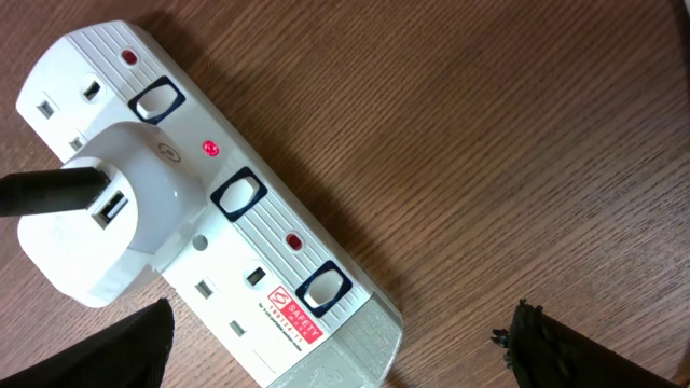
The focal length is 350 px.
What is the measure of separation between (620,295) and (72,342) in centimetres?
28.3

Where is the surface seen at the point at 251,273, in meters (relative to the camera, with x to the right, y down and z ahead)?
(-0.038, 0.034, 0.149)

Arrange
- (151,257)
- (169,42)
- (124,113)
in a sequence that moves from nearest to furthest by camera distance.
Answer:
(151,257) < (124,113) < (169,42)

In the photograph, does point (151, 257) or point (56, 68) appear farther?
point (56, 68)

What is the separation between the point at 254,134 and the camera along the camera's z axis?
0.169m

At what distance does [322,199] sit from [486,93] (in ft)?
0.286

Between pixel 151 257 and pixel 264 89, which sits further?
pixel 264 89

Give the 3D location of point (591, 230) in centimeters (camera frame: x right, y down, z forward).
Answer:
(10.8, 1.6, 15.0)

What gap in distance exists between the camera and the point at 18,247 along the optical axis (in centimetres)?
19.8

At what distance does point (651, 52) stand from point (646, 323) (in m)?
0.114

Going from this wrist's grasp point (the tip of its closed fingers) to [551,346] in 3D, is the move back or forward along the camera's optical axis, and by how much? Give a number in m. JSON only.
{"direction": "back", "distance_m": 0.019}

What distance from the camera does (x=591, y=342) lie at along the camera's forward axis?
0.071 meters

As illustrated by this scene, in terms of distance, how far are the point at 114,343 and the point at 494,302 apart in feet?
0.484

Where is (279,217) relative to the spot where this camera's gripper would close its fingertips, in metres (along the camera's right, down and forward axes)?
(-0.026, -0.025, 0.055)

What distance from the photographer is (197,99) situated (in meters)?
0.154

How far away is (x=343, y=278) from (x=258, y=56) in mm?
110

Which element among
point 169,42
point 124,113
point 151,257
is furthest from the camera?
point 169,42

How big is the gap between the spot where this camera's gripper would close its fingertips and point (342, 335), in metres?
0.058

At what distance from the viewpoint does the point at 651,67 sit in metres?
0.140

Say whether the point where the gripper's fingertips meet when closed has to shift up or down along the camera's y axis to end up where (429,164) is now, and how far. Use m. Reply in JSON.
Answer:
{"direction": "up", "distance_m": 0.048}

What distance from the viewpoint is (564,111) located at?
147mm

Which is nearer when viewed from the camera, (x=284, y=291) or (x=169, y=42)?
(x=284, y=291)

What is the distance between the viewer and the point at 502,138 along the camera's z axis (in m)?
0.152

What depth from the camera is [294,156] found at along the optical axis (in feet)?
0.548

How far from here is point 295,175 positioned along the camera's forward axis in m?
0.168

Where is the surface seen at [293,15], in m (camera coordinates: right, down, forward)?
(-0.022, -0.082, 0.161)

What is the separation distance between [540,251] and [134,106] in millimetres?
189
